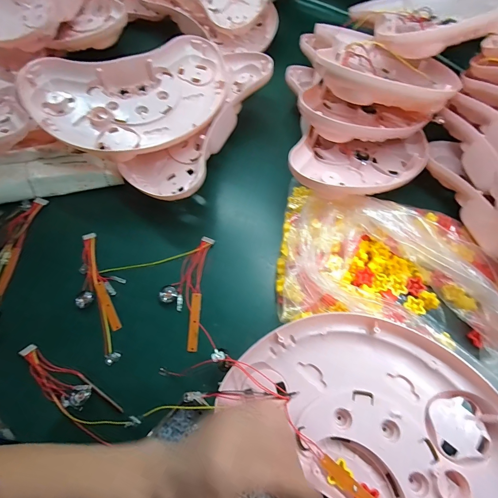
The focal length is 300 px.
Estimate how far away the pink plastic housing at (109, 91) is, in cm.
52.2
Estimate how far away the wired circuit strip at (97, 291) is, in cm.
45.5
